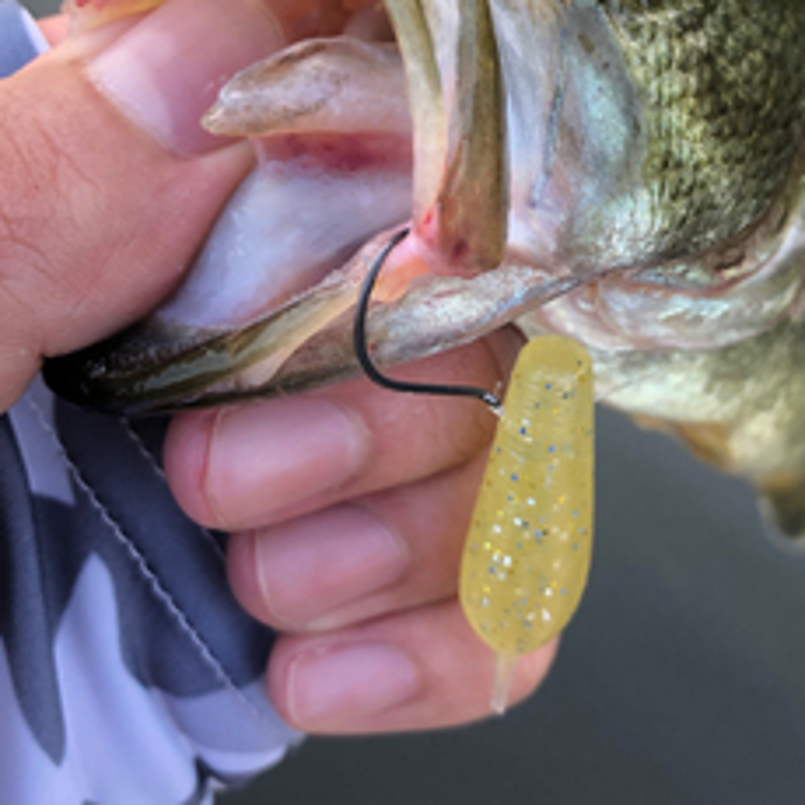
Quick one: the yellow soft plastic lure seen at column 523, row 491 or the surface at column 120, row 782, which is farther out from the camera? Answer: The surface at column 120, row 782
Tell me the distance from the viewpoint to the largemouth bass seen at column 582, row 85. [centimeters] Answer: 20.3cm
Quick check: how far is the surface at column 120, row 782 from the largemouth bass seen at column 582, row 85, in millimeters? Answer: 154mm
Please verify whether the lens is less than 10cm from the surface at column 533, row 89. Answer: No
